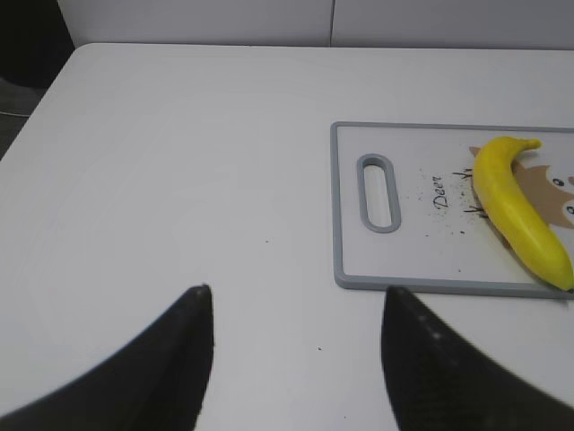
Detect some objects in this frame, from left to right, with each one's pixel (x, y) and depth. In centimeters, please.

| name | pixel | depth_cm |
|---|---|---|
| white cutting board | [439, 244] | 42.0 |
| yellow banana | [497, 189] | 42.5 |

